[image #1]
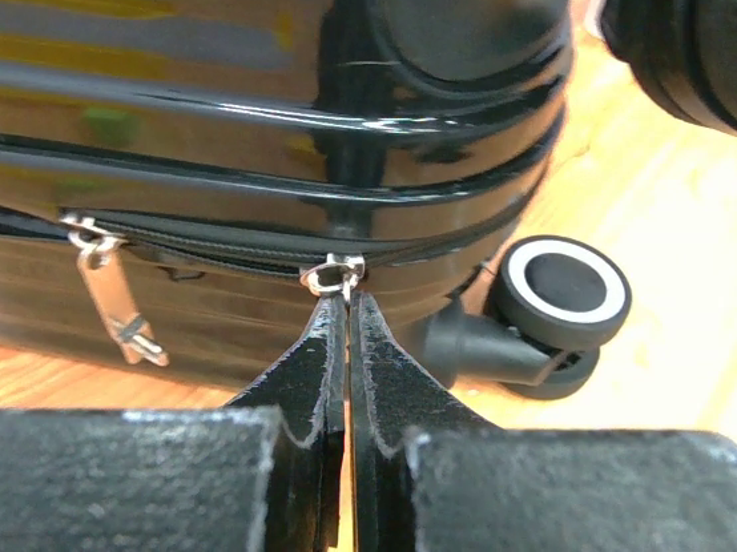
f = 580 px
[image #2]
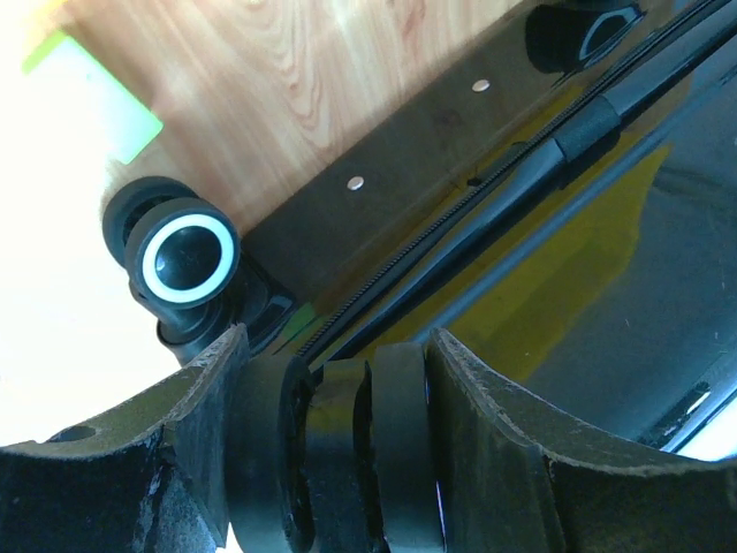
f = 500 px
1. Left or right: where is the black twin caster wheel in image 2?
Left
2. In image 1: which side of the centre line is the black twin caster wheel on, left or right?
Right
